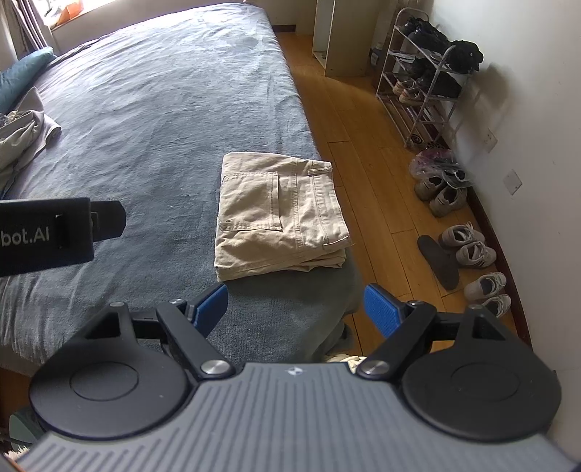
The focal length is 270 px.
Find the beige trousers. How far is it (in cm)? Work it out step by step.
Pixel: (279, 214)
Opposite edges: (218, 217), (338, 204)
Apparent span = sqrt((338 - 218)^2 + (217 - 204)^2) = 121 px
Actual span: about 21.1 cm
Distance from the camera = focal length * actual span / apparent span = 270 * 21.1 / 121 = 47.1 cm
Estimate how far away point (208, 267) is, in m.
0.434
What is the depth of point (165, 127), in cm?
60.0
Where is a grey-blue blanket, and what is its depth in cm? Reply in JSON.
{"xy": [150, 107], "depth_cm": 64.2}
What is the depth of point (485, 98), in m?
0.878
